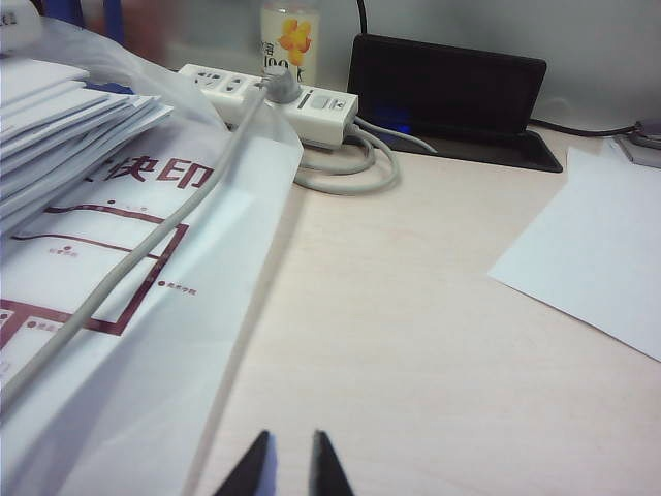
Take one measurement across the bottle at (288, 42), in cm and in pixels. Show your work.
Real size ≈ 6.0 cm
Edge pixels: (261, 42), (317, 42)
Apparent size = 317 - 261 = 56 px
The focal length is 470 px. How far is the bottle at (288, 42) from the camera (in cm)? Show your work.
Distance from the camera = focal length · real size / apparent size = 470 · 6.0 / 56 = 50.4 cm
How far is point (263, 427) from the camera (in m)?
0.23
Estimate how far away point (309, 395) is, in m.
0.25
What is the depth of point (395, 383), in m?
0.26
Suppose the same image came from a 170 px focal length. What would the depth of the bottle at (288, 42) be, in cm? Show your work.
Distance from the camera = focal length · real size / apparent size = 170 · 6.0 / 56 = 18.2 cm
